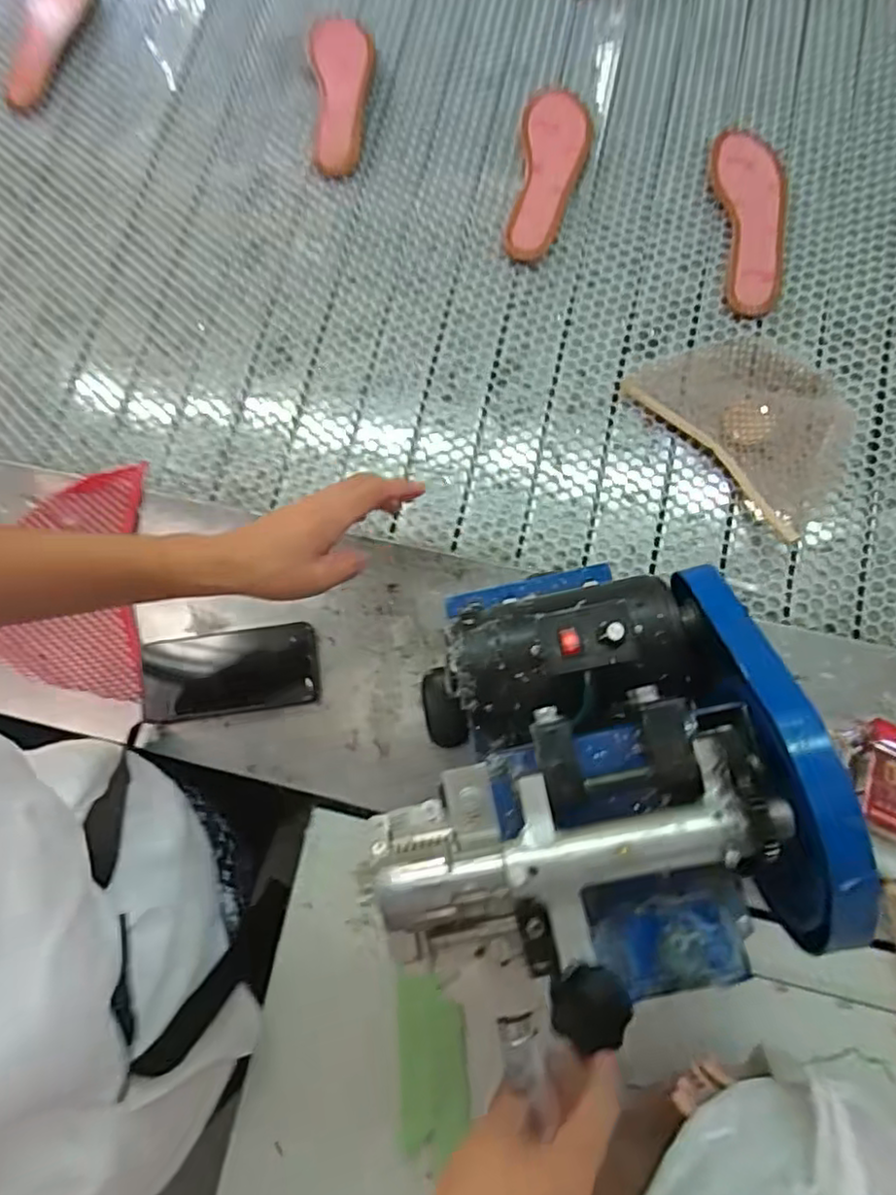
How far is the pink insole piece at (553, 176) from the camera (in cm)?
73.2
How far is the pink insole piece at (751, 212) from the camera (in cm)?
70.8
